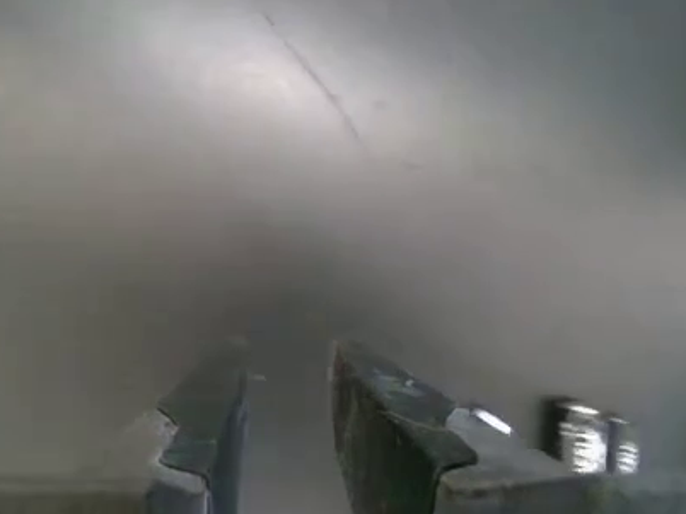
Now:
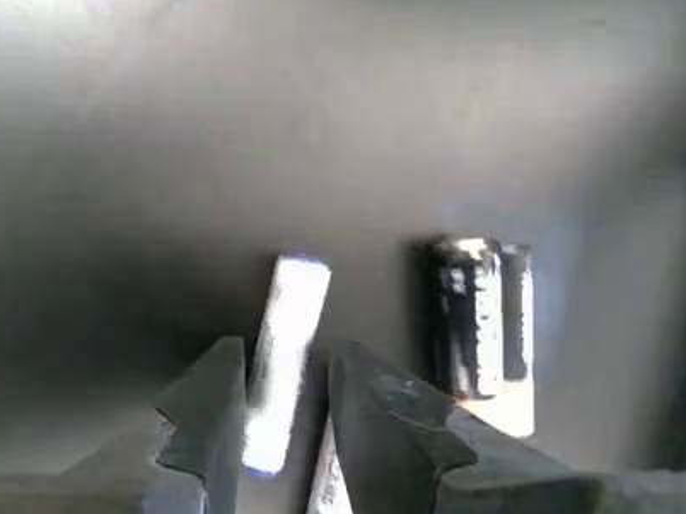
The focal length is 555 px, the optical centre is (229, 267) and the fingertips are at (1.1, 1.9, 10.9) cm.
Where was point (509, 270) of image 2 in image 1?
[614, 435]
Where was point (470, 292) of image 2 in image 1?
[578, 442]
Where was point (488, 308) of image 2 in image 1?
[593, 457]
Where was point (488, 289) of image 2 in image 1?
[594, 443]
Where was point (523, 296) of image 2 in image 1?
[626, 457]
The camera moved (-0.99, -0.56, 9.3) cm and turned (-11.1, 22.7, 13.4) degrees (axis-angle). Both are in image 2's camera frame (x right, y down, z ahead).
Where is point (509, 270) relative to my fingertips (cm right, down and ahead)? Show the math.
In image 1: (614, 435)
Lens distortion: small
Without the rotation = (614, 435) rotated by (11.1, -22.7, -13.4) degrees = (354, 252)
Parallax in x = 354 - 509 = -155 px
Pixels from centre = 354 - 229 = 125 px
Depth = (focal length · move right - pixels from centre · move ahead) / parallax = (555 · (-0.99) - 125 · 9.3) / (-155) = (-549.45 - 1162.5) / (-155) = -1711.95 / (-155) = 11.0 cm
Right of the camera = (x - centre x) · depth / focal length = (509 - 229) · 11.0 / 555 = 5.5 cm
Down from the camera = (y - centre y) · depth / focal length = (270 - 267) · 11.0 / 555 = 0.1 cm
Offset = (right, down, depth) - fingertips = (5.5, 0.1, 11.0) - (1.1, 1.9, 10.9) = (4.4, -1.8, 0.1) cm
Between the fingers? maybe
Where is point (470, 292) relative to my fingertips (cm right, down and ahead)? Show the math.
In image 1: (578, 442)
Lens distortion: small
Without the rotation = (578, 442) rotated by (11.1, -22.7, -13.4) degrees = (331, 265)
Parallax in x = 331 - 470 = -139 px
Pixels from centre = 331 - 229 = 102 px
Depth = (focal length · move right - pixels from centre · move ahead) / parallax = (555 · (-0.99) - 102 · 9.3) / (-139) = (-549.45 - 948.6) / (-139) = -1498.05 / (-139) = 10.8 cm
Right of the camera = (x - centre x) · depth / focal length = (470 - 229) · 10.8 / 555 = 4.7 cm
Down from the camera = (y - centre y) · depth / focal length = (292 - 267) · 10.8 / 555 = 0.5 cm
Offset = (right, down, depth) - fingertips = (4.7, 0.5, 10.8) - (1.1, 1.9, 10.9) = (3.6, -1.4, -0.1) cm
Between the fingers? maybe
